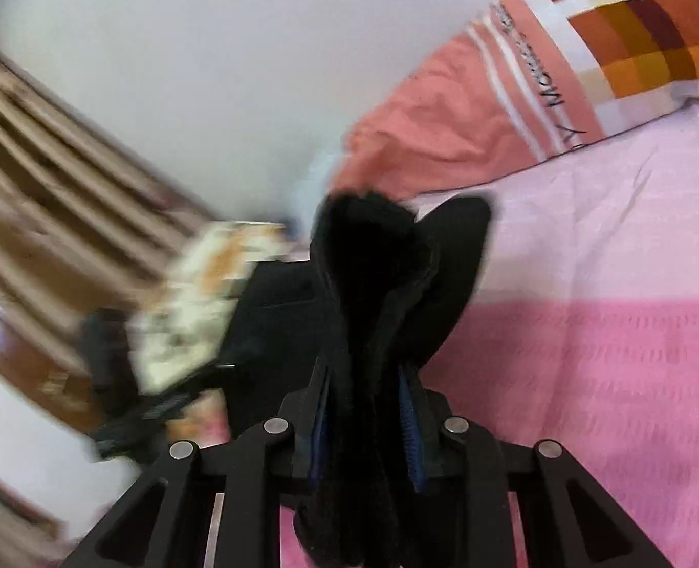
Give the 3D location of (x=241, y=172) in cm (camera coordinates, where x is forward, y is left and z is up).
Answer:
(76.6, 28.6, 29.2)

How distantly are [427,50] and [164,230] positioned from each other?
0.93 m

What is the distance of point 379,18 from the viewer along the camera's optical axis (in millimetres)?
317

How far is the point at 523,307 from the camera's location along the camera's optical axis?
7.77 inches

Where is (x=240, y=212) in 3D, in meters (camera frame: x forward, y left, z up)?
(0.945, 0.346, 0.225)

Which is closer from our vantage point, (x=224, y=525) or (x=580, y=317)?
(x=224, y=525)

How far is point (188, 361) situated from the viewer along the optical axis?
557mm

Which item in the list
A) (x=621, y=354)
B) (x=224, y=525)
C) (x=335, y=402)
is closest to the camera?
(x=224, y=525)

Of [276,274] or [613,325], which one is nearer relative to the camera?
[613,325]

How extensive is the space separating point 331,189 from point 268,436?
42.3 cm

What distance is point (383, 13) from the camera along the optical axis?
307mm

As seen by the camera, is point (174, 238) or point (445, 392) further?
point (174, 238)

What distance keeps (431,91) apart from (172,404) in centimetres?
37.9

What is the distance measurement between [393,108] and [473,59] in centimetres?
12.9

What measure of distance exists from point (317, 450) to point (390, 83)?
1.606 ft

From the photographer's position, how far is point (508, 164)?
0.27 meters

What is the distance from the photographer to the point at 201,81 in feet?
1.70

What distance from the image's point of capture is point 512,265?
0.22 meters

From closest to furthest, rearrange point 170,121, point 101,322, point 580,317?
point 580,317 → point 101,322 → point 170,121

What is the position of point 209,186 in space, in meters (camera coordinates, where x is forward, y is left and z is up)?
(0.874, 0.434, 0.300)

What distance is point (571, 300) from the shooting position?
0.552ft

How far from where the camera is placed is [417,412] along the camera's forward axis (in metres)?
0.08

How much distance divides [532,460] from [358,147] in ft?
1.46
